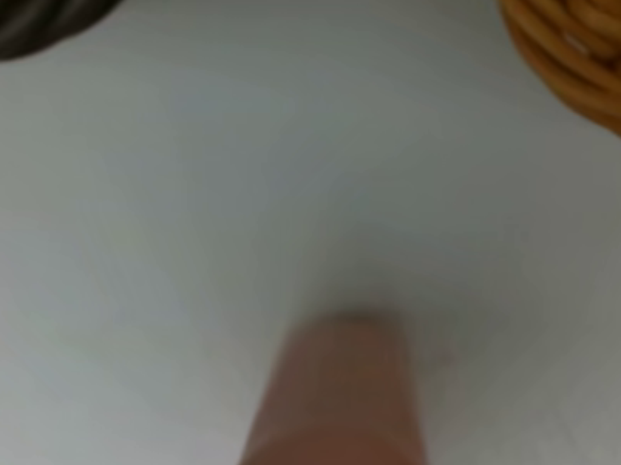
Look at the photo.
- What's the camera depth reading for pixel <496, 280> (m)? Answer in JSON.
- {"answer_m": 0.204}
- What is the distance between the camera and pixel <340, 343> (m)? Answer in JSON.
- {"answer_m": 0.185}
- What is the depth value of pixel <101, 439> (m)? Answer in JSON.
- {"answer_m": 0.203}
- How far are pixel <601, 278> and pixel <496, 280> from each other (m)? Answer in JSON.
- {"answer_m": 0.022}
